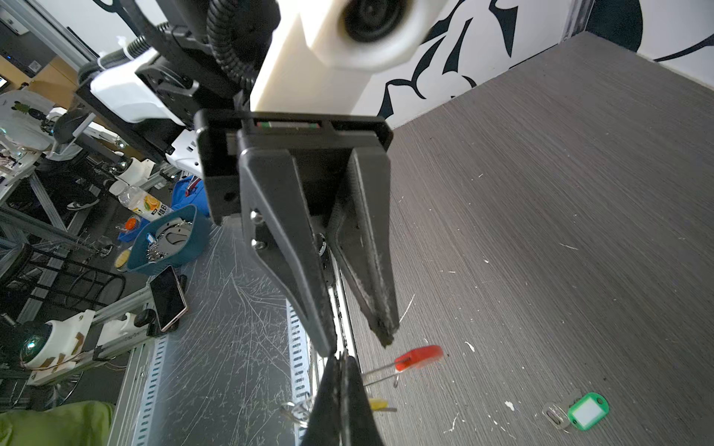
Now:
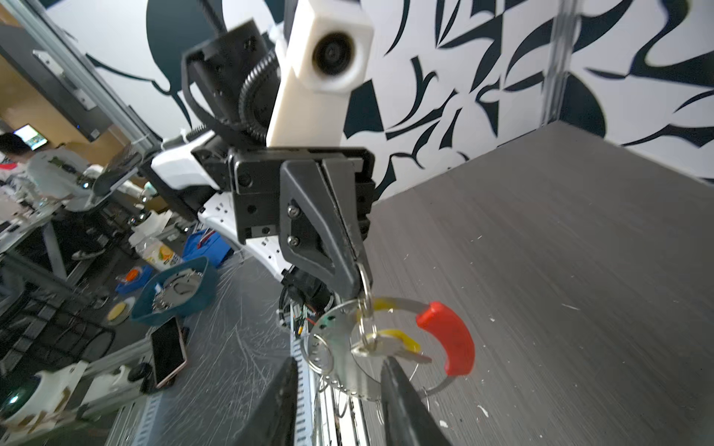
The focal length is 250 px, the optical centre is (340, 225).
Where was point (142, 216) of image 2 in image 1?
[123, 164]
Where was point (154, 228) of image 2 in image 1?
[139, 177]
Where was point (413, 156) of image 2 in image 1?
[412, 83]
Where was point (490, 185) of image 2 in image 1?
[497, 115]
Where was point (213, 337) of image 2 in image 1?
[210, 284]
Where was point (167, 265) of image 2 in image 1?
[156, 215]
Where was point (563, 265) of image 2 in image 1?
[567, 204]
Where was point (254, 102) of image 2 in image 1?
moved
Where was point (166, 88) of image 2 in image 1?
[109, 2]
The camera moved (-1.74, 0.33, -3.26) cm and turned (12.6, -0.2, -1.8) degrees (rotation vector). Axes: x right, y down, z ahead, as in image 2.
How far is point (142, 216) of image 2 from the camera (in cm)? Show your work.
In image 1: (123, 164)
Lens distortion: small
Without the rotation = (123, 164) rotated by (-12.6, 0.2, 1.8) degrees = (132, 214)
Parallax in x = 132 - 142 = -10 px
Pixels from centre = 132 - 340 = -208 px
Depth = (focal length * move right - pixels from centre * move ahead) / parallax = (250 * (-1.74) - (-208) * (-3.26)) / (-10) = (-435 - 678.08) / (-10) = -1113.08 / (-10) = 111.3 cm
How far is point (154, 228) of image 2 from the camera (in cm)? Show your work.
In image 1: (139, 177)
Lens distortion: small
Without the rotation = (139, 177) rotated by (-12.6, 0.2, 1.8) degrees = (145, 226)
Parallax in x = 145 - 154 = -9 px, too small to triangulate
Depth by eye ≈ 113.3 cm
